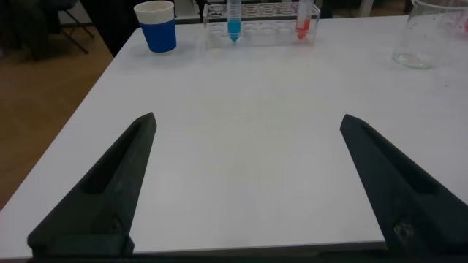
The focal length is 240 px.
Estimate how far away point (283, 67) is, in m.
0.45
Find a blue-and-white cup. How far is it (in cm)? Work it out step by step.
Location: (161, 36)
Edges: (142, 27), (174, 25)
Apparent size = √((174 - 142)² + (27 - 25)²) = 32 px
Real size ≈ 6.4 cm
Distance = focal length · real size / apparent size = 240 · 6.4 / 32 = 48.0 cm
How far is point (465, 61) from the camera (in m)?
0.45
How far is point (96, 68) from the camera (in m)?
1.96
